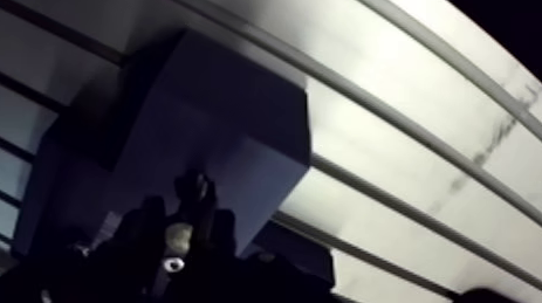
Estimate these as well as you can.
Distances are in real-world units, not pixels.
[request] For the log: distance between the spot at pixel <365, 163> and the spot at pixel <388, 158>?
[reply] approximately 0.014 m
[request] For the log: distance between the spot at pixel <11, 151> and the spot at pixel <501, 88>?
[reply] approximately 0.329 m
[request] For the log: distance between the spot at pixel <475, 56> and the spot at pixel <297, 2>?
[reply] approximately 0.106 m
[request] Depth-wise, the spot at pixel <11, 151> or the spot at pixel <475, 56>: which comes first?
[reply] the spot at pixel <475, 56>
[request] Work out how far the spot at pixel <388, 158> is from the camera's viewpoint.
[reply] approximately 0.272 m
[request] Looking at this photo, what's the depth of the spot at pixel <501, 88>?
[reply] approximately 0.249 m
